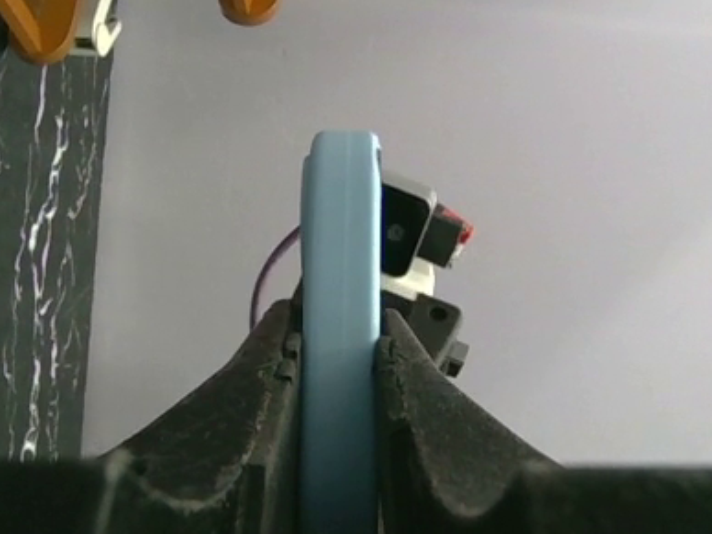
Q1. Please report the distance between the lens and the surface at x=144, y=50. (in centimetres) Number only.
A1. 75.6

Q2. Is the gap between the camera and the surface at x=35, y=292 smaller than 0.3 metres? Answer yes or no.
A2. No.

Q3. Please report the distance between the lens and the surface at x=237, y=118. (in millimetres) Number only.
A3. 757

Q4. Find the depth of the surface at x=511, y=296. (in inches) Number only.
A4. 29.7

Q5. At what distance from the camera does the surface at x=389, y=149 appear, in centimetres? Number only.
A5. 75.3

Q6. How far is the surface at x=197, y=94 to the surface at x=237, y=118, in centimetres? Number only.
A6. 4.6

